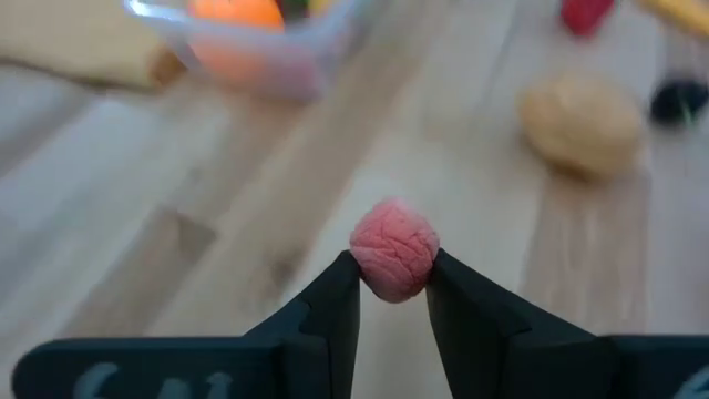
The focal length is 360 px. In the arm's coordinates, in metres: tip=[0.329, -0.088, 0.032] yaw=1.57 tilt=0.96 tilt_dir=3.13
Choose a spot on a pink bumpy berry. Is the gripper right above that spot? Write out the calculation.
Pink bumpy berry: at (394, 249)
Spot straight below the gripper: (391, 266)
Error right in the image ≈ 0.000 m
Error up in the image ≈ -0.003 m
Image right, in the arm's axes = (cos(yaw), sin(yaw)) = (cos(1.57), sin(1.57)) = (0.001, 1.000)
Image up, in the arm's axes = (-sin(yaw), cos(yaw)) = (-1.000, 0.001)
Move = error right × image right + error up × image up = 0.000 × (0.001, 1.000) + (-0.003) × (-1.000, 0.001) = (0.003, 0.000) m
New position = tip + move = (0.329, -0.088) + (0.003, 0.000) = (0.332, -0.088) m
Distance to move = √(0.003² + 0.000²) = 0.003 m
Lined up (within 0.02 m)? 0.003 < 0.02, so yes
